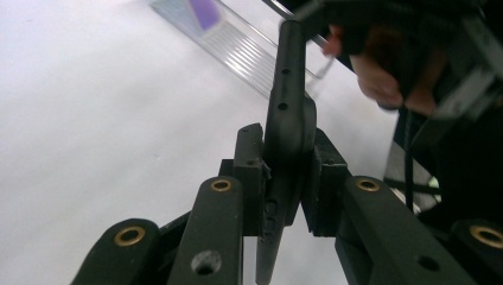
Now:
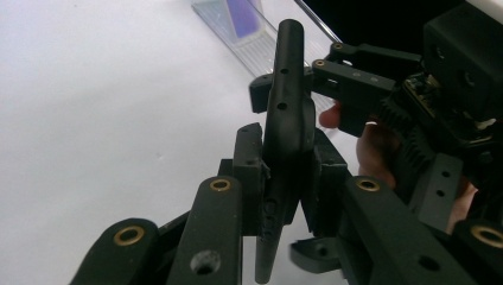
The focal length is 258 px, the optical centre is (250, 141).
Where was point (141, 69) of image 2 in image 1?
[117, 76]
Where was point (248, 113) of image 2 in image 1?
[231, 105]
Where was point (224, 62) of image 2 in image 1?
[195, 56]
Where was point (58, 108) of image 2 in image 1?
[43, 128]
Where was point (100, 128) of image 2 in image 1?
[91, 141]
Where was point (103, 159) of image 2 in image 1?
[103, 170]
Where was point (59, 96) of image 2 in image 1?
[41, 116]
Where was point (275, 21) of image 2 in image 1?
[233, 10]
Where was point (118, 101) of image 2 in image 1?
[102, 111]
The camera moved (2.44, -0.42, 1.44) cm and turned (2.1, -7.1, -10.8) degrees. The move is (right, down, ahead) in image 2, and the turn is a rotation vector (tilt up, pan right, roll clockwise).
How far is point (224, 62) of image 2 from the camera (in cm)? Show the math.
Match in image 1: (195, 56)
Lens distortion: small
Without the rotation = (195, 56) rotated by (-2.1, 7.1, 10.8) degrees = (243, 62)
Disparity in x = 243 − 224 = 19 px
Pixels from centre = 243 − 250 = -7 px
Depth = (focal length × move right − pixels from centre × move ahead) ÷ disparity = (258 × 2.44 − (-7) × 1.44) ÷ 19 = (629.52 − (-10.08)) ÷ 19 = 639.6 ÷ 19 = 33.7 cm
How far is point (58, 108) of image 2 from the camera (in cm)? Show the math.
Match in image 1: (43, 128)
Lens distortion: small
Without the rotation = (43, 128) rotated by (-2.1, 7.1, 10.8) degrees = (96, 106)
Disparity in x = 96 − 58 = 38 px
Pixels from centre = 96 − 250 = -154 px
Depth = (focal length × move right − pixels from centre × move ahead) ÷ disparity = (258 × 2.44 − (-154) × 1.44) ÷ 38 = (629.52 − (-221.76)) ÷ 38 = 851.28 ÷ 38 = 22.4 cm
